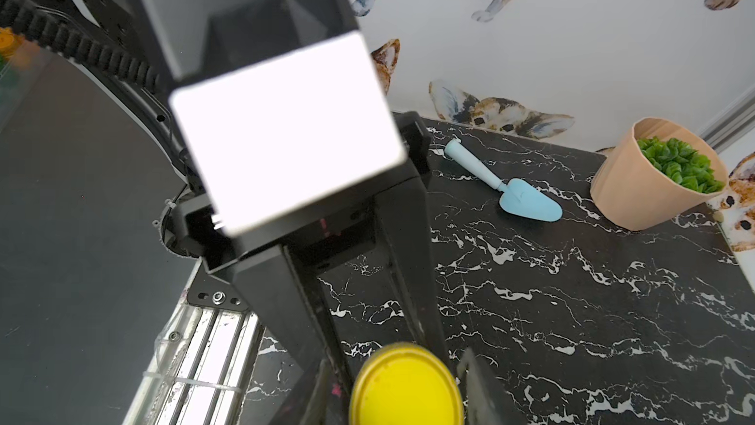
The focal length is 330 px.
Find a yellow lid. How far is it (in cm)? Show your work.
Location: (407, 404)
Edge pixels: (349, 409), (462, 409)
Span in pixels = 462 - 349 = 113 px
Physical span ≈ 3.2 cm
Depth = focal length * physical span / span in pixels = 330 * 3.2 / 113 = 9.3 cm
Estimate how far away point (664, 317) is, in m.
0.449
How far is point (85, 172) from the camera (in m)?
0.421
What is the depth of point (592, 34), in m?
0.495
